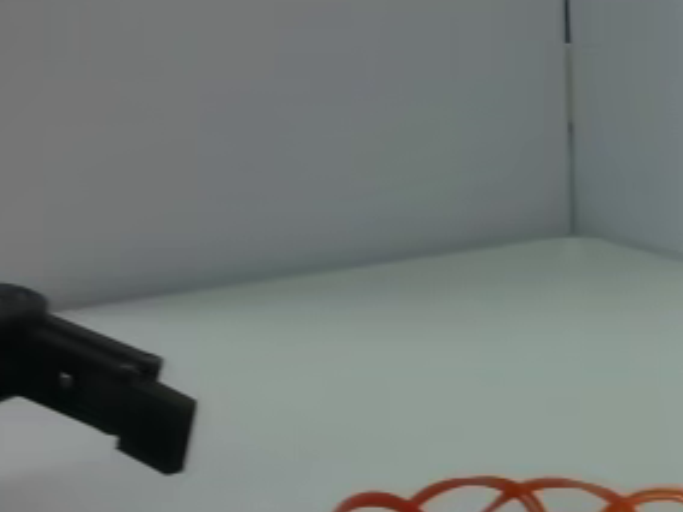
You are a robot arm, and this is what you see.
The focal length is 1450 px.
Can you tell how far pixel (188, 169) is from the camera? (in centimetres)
85.7 centimetres, roughly.
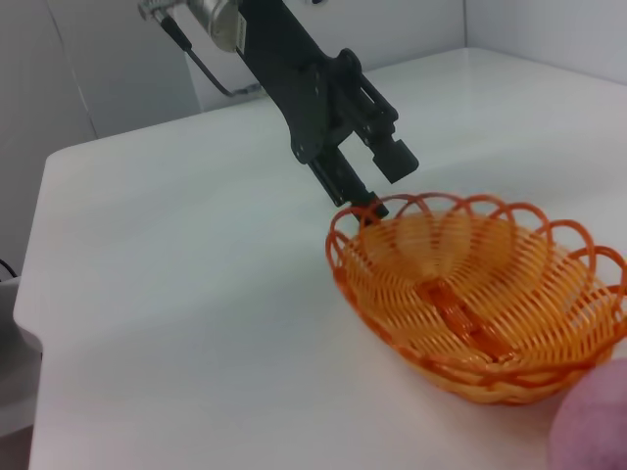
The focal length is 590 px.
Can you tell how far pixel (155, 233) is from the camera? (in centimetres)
48.2 centimetres, roughly.
